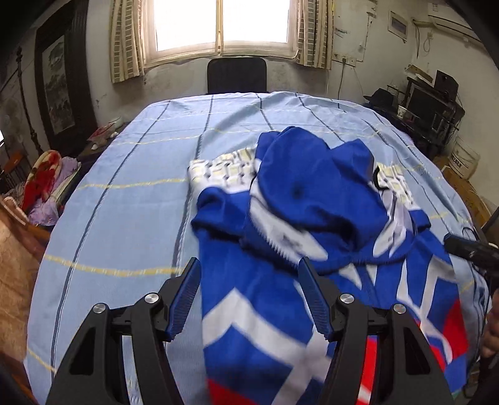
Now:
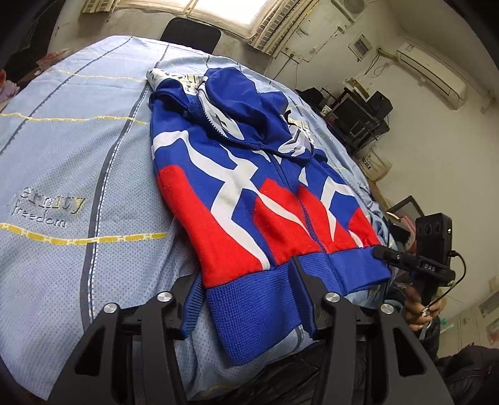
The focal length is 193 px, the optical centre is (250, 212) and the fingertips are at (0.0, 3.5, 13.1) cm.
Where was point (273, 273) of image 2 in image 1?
out of view
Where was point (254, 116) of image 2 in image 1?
[336, 223]
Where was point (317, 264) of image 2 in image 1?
out of view
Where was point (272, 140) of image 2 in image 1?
[364, 244]
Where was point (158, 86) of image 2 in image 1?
[198, 203]
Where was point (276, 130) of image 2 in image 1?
[368, 231]
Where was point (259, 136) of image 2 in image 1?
[345, 245]
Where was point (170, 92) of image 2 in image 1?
[211, 219]
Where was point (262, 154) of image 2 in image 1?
[351, 277]
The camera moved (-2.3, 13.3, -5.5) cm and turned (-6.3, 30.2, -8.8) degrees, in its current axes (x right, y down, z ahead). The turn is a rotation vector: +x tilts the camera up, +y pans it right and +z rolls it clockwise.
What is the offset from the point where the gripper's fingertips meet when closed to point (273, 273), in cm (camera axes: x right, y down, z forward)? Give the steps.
Match in image 1: out of view, so can't triangulate
Depth ≈ 12.3 cm
Right of the camera = (x − centre x) × depth ÷ focal length = (273 − 250) × 12.3 ÷ 193 = 1.5 cm
Down from the camera = (y − centre y) × depth ÷ focal length = (273 − 212) × 12.3 ÷ 193 = 3.9 cm
From the fingertips = (right, down, depth) − fingertips = (1.5, 3.9, 12.3) − (0.0, 3.5, 13.1) = (1.5, 0.4, -0.8) cm
Between the fingers? yes
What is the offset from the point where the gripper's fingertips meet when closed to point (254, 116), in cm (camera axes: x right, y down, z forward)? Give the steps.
Match in image 1: (336, 223)
Lens distortion: too large to triangulate
Depth ≈ 25.2 cm
Right of the camera ≈ 0.7 cm
Down from the camera ≈ -13.9 cm
From the fingertips = (right, down, depth) − fingertips = (0.7, -13.9, 25.2) − (0.0, 3.5, 13.1) = (0.7, -17.4, 12.1) cm
Between the fingers? no
